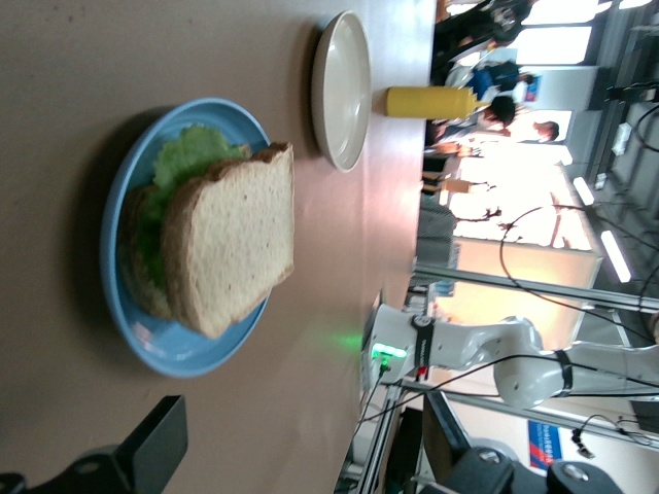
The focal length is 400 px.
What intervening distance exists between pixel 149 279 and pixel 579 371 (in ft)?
2.999

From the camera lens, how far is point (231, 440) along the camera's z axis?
411 millimetres

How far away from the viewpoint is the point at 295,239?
1.631ft

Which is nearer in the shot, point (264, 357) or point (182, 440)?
point (182, 440)

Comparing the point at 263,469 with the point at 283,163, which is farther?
the point at 263,469

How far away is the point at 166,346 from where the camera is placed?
0.926 ft

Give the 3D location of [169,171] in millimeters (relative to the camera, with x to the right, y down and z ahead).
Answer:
(-99, -48, 240)

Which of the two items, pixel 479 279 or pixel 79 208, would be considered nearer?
pixel 79 208

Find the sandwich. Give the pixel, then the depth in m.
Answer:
(232, 252), 0.245 m

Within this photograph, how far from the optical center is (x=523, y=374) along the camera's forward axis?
86.2 centimetres

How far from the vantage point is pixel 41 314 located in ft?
0.675

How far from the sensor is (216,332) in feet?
0.803

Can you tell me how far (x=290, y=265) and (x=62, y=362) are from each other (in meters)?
0.160

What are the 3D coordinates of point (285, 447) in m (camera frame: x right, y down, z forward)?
(-0.067, 0.276, 0.560)

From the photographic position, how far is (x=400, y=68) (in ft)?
3.058

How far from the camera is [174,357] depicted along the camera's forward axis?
0.942 feet

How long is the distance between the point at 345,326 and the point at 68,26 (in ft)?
2.150

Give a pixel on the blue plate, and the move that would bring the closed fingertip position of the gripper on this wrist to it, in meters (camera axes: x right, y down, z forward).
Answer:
[154,345], offset (-0.111, 0.002, 0.106)

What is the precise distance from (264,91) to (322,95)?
0.097 meters
